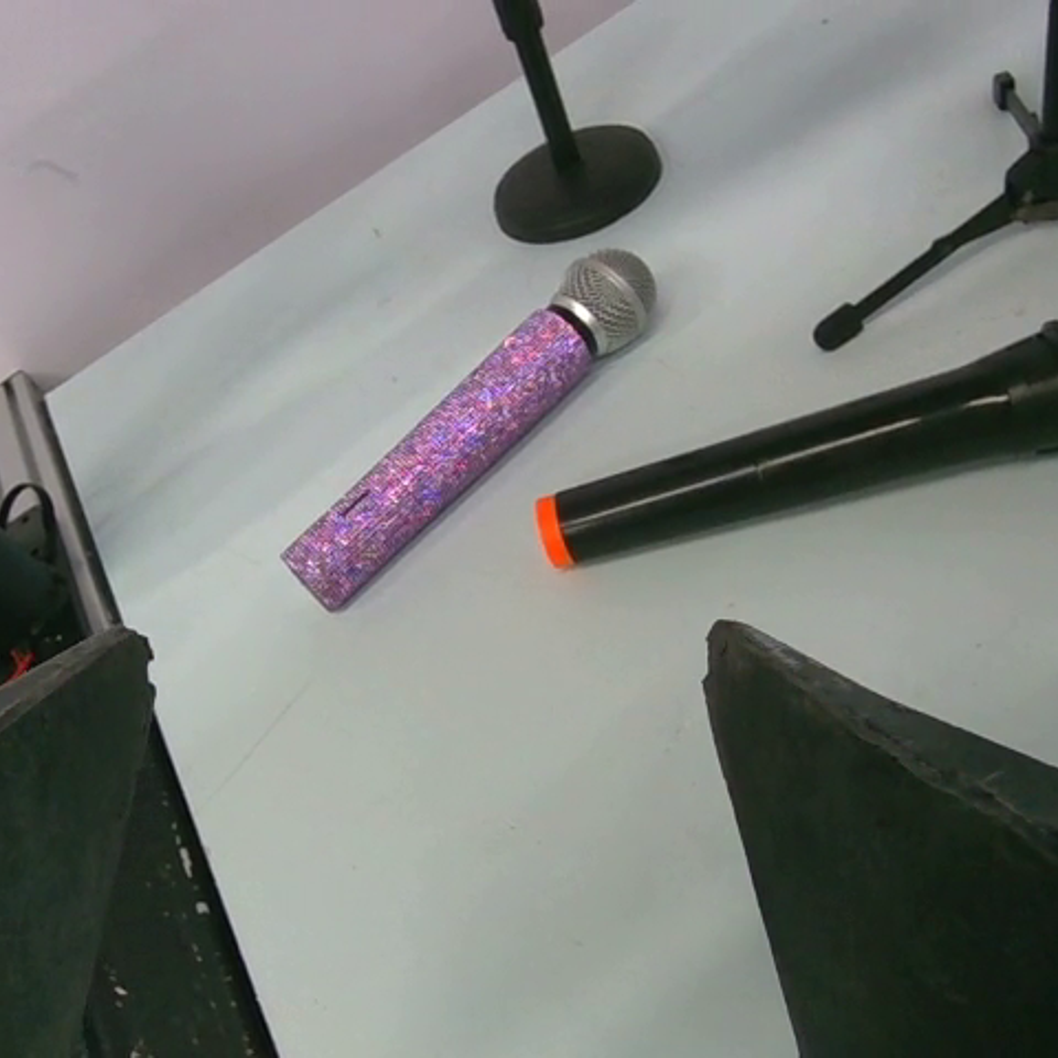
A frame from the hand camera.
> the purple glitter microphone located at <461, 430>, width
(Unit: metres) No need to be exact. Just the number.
0.04
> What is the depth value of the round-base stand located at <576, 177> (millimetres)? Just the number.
608
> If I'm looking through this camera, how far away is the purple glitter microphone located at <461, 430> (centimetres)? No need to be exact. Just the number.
46
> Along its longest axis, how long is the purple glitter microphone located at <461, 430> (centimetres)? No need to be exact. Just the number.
23
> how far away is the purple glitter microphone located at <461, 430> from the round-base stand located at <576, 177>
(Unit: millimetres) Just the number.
246
